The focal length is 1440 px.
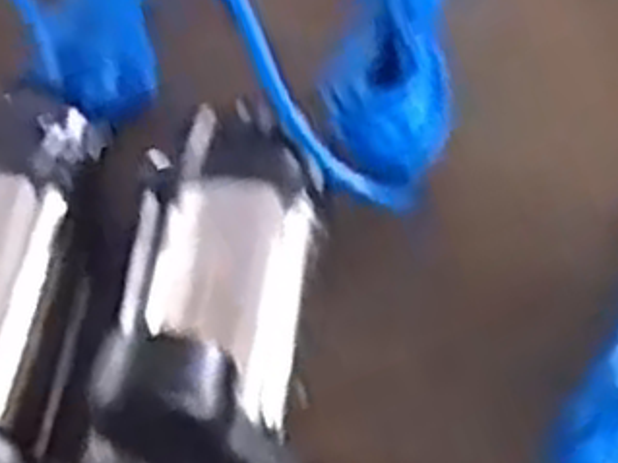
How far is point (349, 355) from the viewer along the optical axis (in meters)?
0.772

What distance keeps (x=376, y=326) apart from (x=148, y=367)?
0.244 m

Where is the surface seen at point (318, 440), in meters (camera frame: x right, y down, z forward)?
(0.005, 0.108, 0.747)

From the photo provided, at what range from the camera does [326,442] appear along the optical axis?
2.446 ft

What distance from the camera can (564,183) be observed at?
37.66 inches

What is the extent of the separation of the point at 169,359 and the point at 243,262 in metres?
0.137

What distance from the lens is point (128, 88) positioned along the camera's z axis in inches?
31.28

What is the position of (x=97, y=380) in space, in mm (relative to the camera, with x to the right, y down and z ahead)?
(-82, 58, 561)

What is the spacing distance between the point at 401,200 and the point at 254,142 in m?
0.102

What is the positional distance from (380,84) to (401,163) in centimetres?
4.6

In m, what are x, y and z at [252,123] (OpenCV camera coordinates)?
(-0.028, -0.054, 0.717)

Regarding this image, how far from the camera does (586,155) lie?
95.8 centimetres

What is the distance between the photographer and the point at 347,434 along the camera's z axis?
750 millimetres

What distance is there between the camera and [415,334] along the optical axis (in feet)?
2.552

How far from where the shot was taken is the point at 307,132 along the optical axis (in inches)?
29.23

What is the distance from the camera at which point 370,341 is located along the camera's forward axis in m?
0.775
